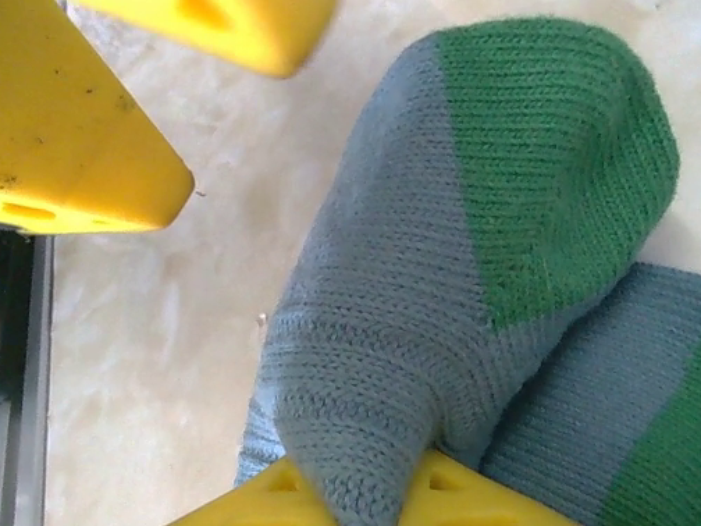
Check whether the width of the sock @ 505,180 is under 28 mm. no
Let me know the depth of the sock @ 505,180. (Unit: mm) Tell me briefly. The sock @ 505,180 has a depth from the camera of 82 mm.
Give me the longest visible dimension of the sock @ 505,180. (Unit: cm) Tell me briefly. The length of the sock @ 505,180 is about 8.0 cm.
